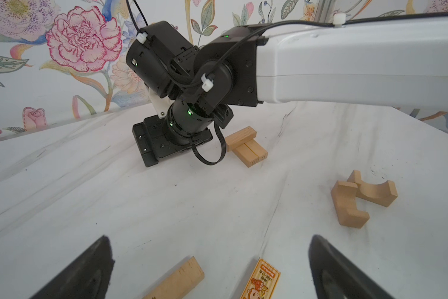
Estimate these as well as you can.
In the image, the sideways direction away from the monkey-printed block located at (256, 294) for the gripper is left.
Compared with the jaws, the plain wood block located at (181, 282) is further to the left in the image.
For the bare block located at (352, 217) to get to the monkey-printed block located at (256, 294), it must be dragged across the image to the left.
